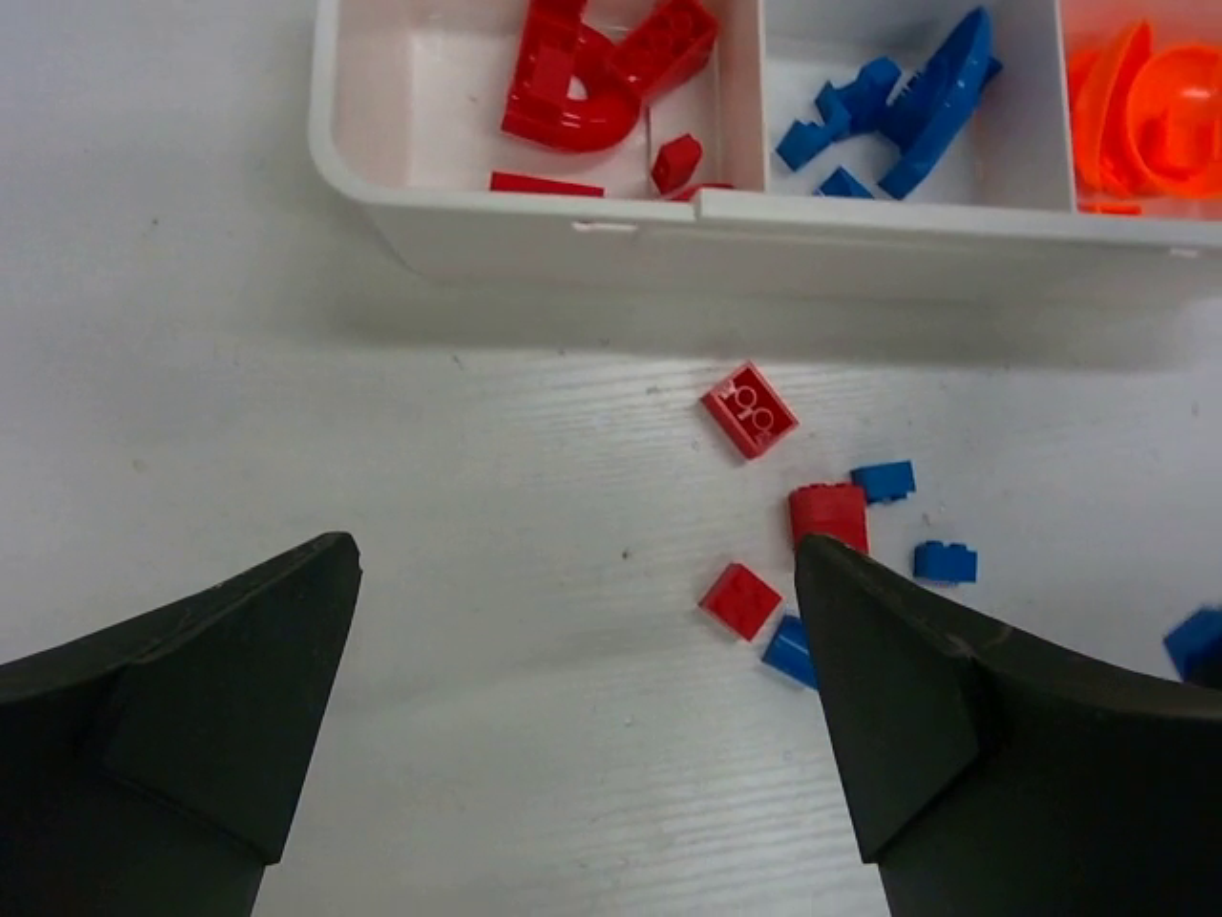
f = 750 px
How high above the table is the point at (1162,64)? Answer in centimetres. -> 2.8
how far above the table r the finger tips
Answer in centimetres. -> 6.3
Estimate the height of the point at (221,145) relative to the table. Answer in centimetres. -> 0.0
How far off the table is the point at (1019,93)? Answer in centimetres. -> 2.8
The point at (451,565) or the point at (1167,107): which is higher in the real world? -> point at (1167,107)
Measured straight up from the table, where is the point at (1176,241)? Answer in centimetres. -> 6.3
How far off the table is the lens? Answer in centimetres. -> 21.3
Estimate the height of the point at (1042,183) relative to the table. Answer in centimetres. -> 3.3
